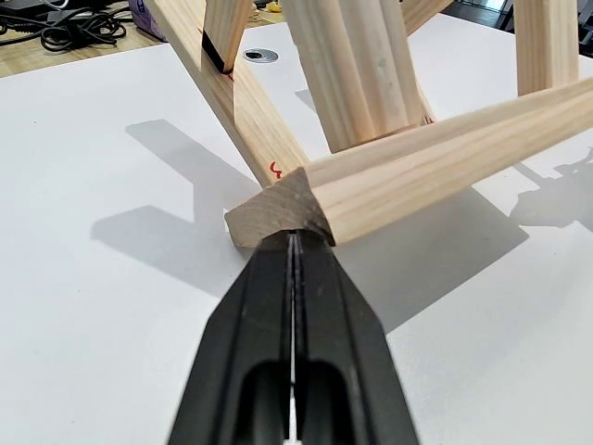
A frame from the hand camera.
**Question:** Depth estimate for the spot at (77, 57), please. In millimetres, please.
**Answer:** 423 millimetres.

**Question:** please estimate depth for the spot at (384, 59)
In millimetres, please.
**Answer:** 97 millimetres.

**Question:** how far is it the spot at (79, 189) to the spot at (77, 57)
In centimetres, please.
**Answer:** 34.1 centimetres.

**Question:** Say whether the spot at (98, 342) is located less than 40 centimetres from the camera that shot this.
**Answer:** Yes.

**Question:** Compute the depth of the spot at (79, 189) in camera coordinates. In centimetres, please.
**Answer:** 22.8 centimetres.

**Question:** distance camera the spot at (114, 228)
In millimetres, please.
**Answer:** 206 millimetres.

